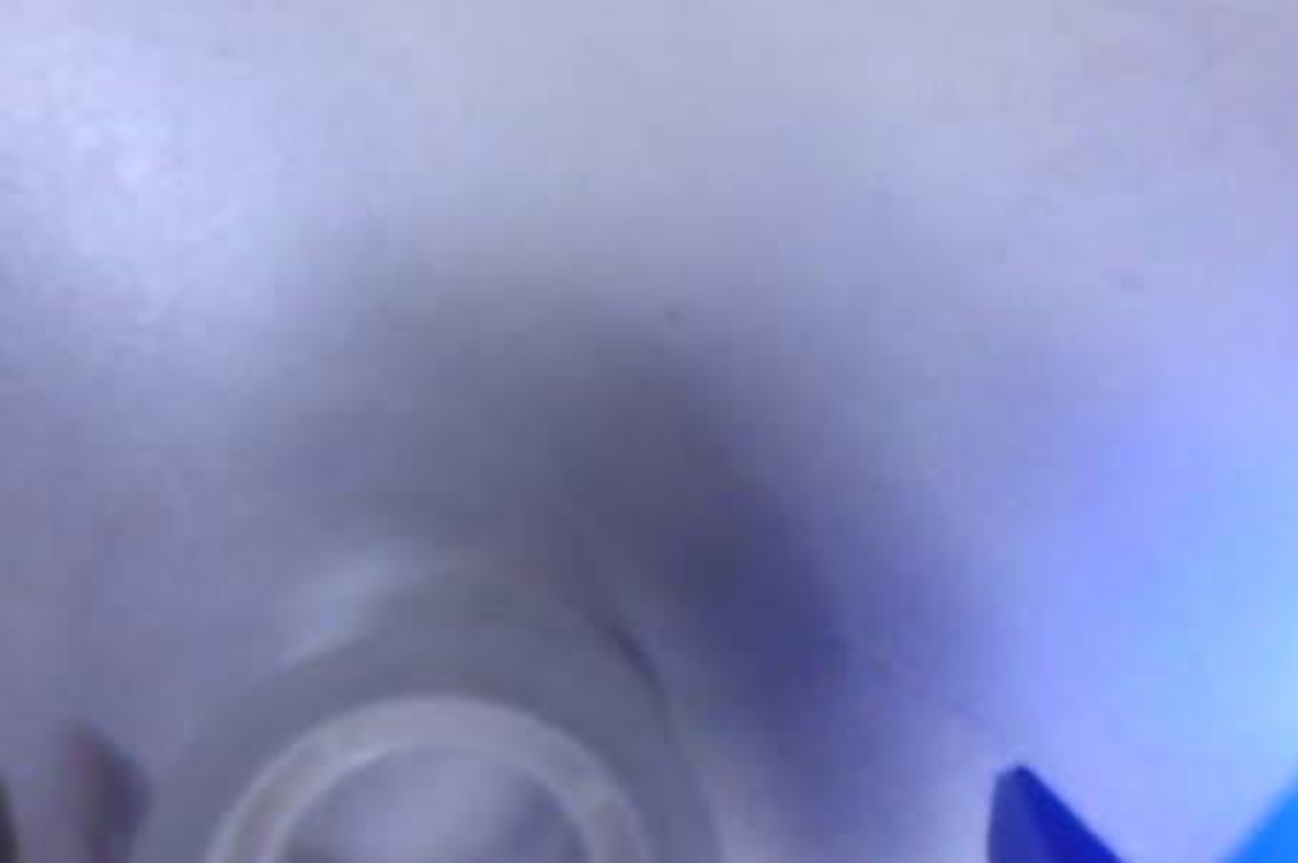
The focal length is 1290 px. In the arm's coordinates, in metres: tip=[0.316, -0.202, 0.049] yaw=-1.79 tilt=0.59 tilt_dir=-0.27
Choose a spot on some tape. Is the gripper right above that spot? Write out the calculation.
Tape: at (430, 827)
Going straight down, the gripper lands at: (508, 703)
Error right in the picture: about -0.007 m
Error up in the picture: about -0.011 m
Picture right, in the arm's axes = (cos(yaw), sin(yaw)) = (cos(-1.79), sin(-1.79)) = (-0.217, -0.976)
Picture up, in the arm's axes = (-sin(yaw), cos(yaw)) = (0.976, -0.217)
Move = error right * picture right + error up * picture up = -0.007 * (-0.217, -0.976) + (-0.011) * (0.976, -0.217) = (-0.009, 0.009) m
Target = tip + move = (0.316, -0.202) + (-0.009, 0.009) = (0.307, -0.193) m
Length of the move = sqrt((-0.009)^2 + 0.009^2) = 0.013 m
Lined up (within 0.02 m)? 0.013 < 0.02, so yes
